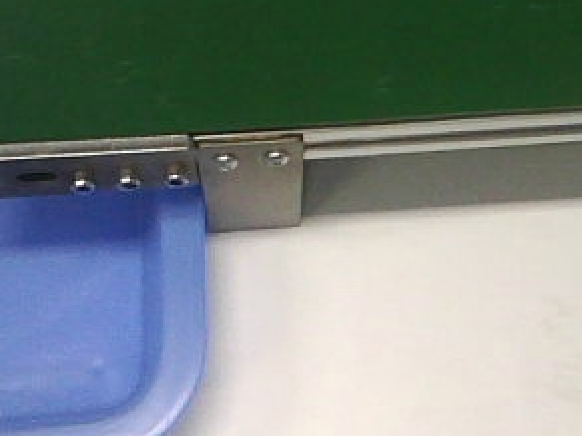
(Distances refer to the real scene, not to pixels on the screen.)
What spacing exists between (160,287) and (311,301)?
5.6cm

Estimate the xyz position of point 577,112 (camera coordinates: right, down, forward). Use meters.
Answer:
(0.089, -0.033, 0.303)

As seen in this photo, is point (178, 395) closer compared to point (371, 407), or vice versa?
point (178, 395)

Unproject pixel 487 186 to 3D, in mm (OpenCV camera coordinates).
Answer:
(71, -12, 355)

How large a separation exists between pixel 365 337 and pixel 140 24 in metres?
0.132

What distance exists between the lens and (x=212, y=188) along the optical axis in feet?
1.049

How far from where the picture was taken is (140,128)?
0.971 feet

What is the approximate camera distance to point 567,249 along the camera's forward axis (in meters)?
0.356

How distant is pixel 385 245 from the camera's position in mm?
356

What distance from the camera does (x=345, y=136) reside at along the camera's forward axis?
299mm

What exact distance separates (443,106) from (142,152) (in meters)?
0.093

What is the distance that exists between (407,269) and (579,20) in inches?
4.14

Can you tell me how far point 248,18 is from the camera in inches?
12.29

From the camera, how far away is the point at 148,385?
31.3cm

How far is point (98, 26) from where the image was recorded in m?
0.311

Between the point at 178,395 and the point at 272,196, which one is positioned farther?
the point at 272,196

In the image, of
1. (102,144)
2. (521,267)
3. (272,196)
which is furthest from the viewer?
(521,267)

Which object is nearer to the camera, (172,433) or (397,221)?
(172,433)

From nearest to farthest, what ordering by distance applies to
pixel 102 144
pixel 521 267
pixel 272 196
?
1. pixel 102 144
2. pixel 272 196
3. pixel 521 267

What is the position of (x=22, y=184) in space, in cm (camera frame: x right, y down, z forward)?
(-8.3, -1.1, 30.6)

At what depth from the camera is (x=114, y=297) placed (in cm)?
34.7

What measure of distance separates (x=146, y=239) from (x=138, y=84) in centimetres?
6.9

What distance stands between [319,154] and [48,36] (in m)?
0.095
